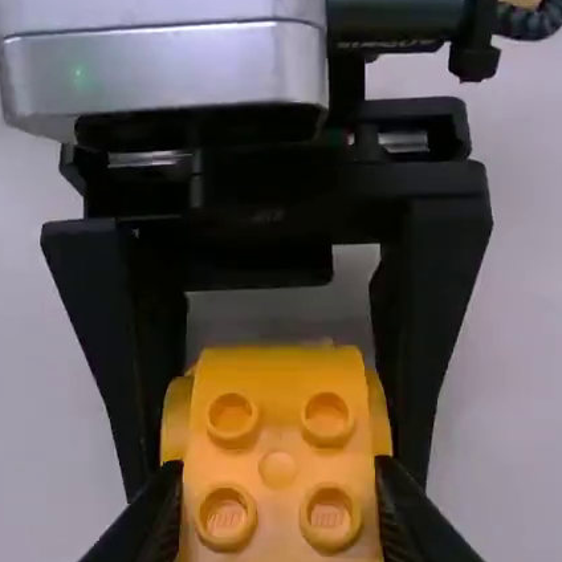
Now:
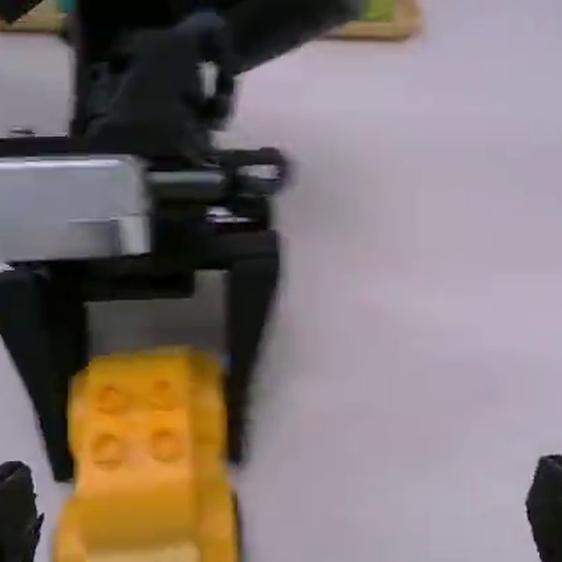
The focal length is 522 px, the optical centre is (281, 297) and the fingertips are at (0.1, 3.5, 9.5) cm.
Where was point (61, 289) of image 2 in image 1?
[156, 258]
